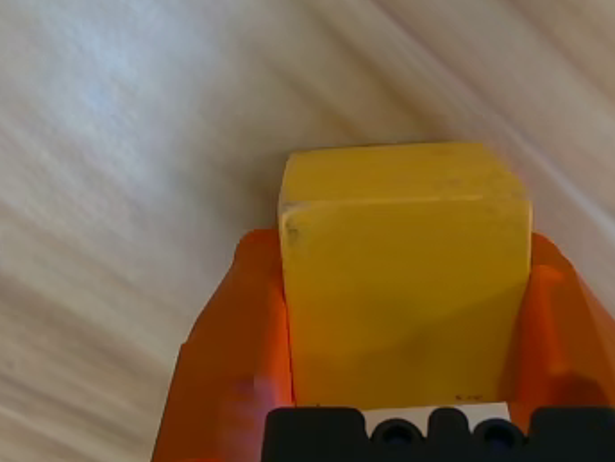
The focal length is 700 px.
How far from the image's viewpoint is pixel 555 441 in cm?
7.6

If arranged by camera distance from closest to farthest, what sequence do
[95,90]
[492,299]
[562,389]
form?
[562,389], [492,299], [95,90]

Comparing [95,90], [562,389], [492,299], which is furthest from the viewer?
[95,90]

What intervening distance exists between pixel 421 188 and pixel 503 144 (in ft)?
0.139

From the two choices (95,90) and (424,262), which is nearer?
(424,262)

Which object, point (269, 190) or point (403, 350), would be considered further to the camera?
point (269, 190)

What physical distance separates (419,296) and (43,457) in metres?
0.108

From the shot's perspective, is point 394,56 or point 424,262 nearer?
point 424,262

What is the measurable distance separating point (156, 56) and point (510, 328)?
83 mm

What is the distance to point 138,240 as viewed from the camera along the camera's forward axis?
0.497 feet

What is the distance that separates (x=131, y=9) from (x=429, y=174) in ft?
0.208

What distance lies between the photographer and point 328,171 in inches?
5.03

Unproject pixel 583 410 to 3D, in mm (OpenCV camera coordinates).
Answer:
(32, 21, 80)

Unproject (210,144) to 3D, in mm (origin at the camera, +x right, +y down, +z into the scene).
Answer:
(-19, -18, 144)

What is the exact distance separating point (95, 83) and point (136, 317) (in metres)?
0.052

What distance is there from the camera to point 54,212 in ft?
0.484

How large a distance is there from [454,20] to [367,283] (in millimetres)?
58

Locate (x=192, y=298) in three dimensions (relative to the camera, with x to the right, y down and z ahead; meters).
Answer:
(-0.025, 0.015, 0.158)

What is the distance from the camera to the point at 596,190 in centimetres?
15.4

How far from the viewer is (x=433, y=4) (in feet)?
0.442

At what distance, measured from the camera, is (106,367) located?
6.45 inches

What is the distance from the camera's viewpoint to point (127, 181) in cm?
14.6

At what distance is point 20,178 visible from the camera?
14.4 cm
